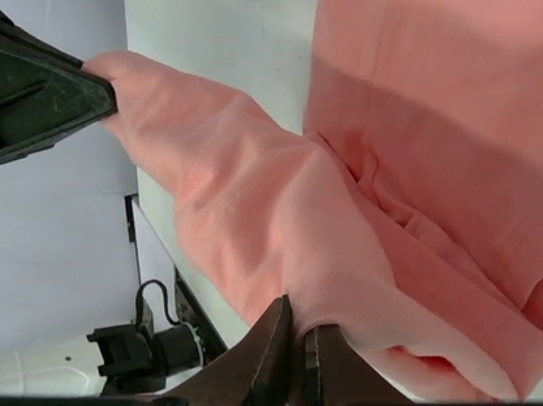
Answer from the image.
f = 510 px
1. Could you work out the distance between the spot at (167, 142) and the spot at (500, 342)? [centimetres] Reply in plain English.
The spot at (167, 142) and the spot at (500, 342) sit about 16.3 cm from each other.
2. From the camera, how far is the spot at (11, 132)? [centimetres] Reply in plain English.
The distance between the lens and the spot at (11, 132) is 27.5 cm.
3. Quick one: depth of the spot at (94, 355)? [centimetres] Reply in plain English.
The spot at (94, 355) sits 61.4 cm from the camera.
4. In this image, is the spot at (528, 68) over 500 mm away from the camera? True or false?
False
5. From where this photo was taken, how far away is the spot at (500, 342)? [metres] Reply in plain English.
From the viewpoint of this photo, the spot at (500, 342) is 0.202 m away.
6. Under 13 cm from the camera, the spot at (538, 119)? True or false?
False
